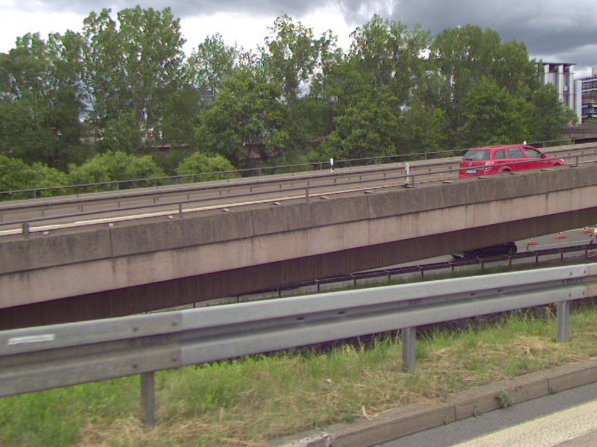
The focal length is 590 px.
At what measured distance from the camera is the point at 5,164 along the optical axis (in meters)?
51.2

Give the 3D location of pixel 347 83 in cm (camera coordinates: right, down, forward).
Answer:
(645, -1762, 7671)

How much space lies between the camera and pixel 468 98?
223ft

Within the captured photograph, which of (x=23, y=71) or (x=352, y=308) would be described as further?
(x=23, y=71)

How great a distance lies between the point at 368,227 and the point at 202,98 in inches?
2551

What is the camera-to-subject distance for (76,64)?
63002 mm

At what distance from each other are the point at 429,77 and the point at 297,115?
59.2ft

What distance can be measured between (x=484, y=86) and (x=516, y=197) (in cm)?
5308

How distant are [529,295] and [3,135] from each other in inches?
2436

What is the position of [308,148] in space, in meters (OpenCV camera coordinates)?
(1.15, -8.33, 67.63)

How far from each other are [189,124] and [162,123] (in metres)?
3.30

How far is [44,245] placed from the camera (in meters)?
11.3

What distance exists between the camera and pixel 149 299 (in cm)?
1641

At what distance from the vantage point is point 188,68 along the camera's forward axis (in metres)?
70.0

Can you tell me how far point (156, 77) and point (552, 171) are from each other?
54824 mm

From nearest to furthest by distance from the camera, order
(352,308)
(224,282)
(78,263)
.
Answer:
(78,263) < (224,282) < (352,308)

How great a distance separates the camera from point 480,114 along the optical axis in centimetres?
6859

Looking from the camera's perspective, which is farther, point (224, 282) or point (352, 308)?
point (352, 308)

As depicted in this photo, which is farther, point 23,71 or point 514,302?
point 23,71

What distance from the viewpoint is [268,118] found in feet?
209

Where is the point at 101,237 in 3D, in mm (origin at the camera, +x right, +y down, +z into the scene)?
(-3882, 254, 11751)

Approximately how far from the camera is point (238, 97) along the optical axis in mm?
60606

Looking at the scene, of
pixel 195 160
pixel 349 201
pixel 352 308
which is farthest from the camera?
pixel 195 160
